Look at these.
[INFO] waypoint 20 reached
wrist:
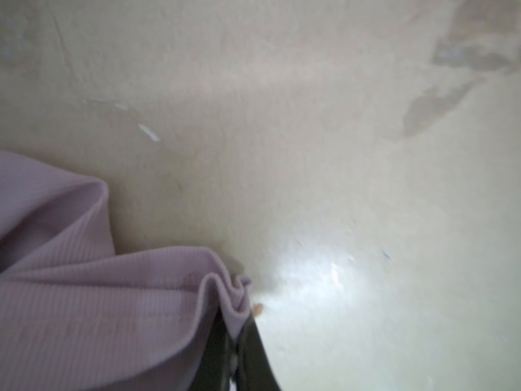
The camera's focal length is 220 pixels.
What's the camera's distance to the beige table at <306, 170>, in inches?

3.9

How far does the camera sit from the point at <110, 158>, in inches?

3.4

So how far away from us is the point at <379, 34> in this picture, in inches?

3.7

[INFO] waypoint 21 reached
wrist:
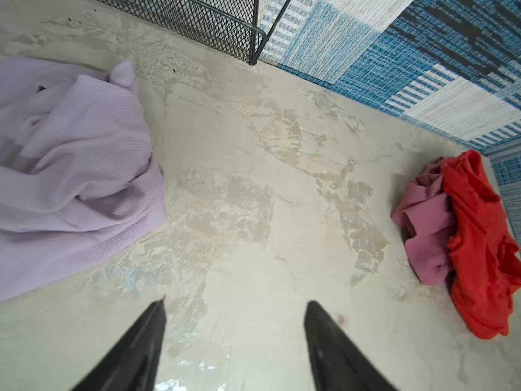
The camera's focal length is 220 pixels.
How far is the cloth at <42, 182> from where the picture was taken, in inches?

6.6

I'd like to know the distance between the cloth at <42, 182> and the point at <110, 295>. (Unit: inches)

4.7

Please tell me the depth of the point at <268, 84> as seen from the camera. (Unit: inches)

15.1

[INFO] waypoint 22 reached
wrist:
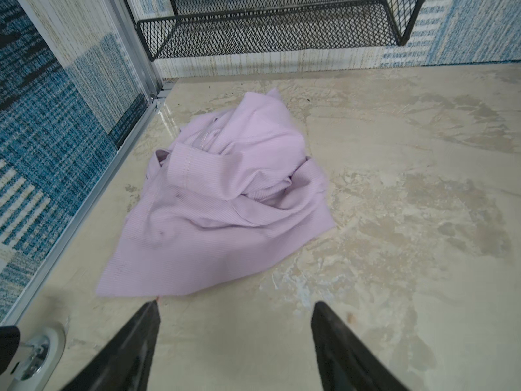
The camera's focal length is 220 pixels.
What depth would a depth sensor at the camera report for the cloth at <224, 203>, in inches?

7.8

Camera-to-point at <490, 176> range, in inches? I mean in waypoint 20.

4.5

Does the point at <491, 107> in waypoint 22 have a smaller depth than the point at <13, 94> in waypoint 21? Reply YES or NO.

NO

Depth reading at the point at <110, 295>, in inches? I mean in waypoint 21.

8.2

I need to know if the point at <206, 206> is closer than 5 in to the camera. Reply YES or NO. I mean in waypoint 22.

NO

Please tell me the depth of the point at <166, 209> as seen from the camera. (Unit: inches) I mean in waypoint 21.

10.0

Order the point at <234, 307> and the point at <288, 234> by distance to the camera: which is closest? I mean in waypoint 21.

point at <234, 307>

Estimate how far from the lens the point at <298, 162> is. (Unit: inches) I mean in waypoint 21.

14.4

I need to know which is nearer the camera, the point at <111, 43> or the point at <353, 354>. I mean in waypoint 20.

point at <111, 43>

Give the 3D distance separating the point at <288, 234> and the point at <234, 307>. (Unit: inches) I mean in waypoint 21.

4.6

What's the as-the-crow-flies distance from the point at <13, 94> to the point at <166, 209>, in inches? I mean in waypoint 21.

8.0

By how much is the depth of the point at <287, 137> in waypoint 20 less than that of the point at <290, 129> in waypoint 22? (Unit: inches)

5.2

